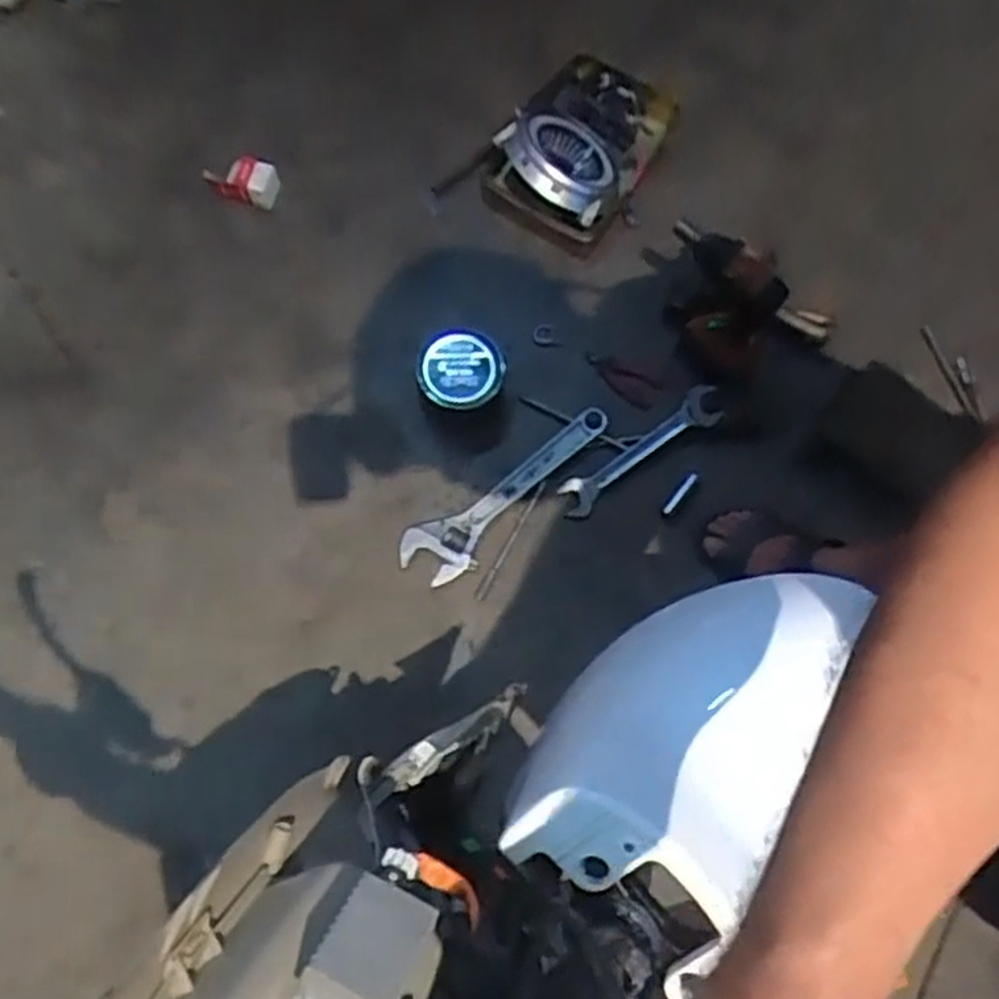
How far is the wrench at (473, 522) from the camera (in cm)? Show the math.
Edges: (399, 564), (608, 424)
Real size across the view ≈ 36.7 cm
Apparent size = √((608 − 399)² + (564 − 424)²) = 252 px
Focal length ≈ 890 px
Depth = focal length × real size / apparent size = 890 × 36.7 / 252 = 129.6 cm
